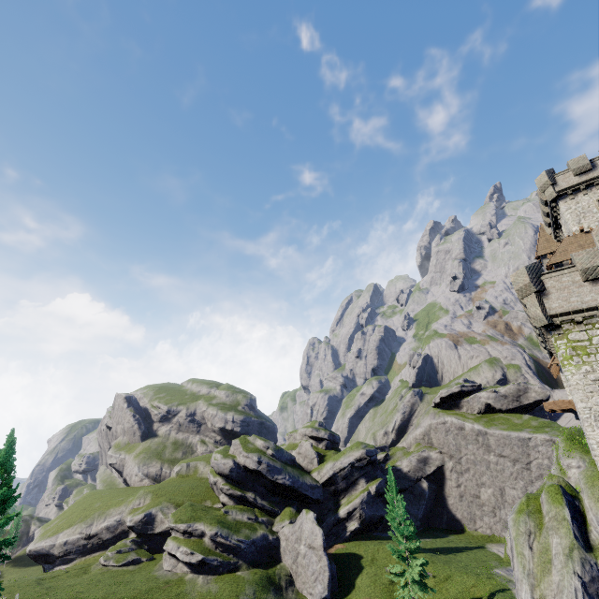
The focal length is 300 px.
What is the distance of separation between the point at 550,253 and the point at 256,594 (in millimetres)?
56322

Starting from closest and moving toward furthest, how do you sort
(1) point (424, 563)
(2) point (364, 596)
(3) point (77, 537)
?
(1) point (424, 563) → (2) point (364, 596) → (3) point (77, 537)

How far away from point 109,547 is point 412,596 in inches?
1710

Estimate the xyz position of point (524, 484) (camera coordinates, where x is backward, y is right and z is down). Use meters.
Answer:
(-43.53, 32.72, 26.87)

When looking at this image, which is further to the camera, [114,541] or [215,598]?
[114,541]

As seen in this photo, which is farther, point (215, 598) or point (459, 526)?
point (459, 526)

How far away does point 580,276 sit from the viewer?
18.0 m

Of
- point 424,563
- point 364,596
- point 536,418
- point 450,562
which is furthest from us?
point 536,418

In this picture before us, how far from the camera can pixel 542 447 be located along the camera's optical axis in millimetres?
42719

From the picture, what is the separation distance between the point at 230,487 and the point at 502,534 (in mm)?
41649

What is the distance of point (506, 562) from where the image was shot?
37.9 m

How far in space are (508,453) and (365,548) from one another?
1015 inches

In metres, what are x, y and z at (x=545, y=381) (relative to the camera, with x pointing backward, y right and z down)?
(-69.31, 56.86, 18.95)

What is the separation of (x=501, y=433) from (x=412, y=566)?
27.8 metres

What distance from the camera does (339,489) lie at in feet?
162

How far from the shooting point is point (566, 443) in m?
33.3

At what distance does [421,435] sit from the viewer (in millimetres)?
59500

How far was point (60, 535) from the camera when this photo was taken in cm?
4528

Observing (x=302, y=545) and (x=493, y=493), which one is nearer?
(x=302, y=545)

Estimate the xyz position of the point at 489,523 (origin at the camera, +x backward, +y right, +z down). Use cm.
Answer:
(-4678, 2960, 3501)

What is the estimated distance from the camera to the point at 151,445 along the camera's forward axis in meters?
68.3

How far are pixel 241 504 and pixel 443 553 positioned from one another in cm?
2944

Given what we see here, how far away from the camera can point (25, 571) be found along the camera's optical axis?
57.2m
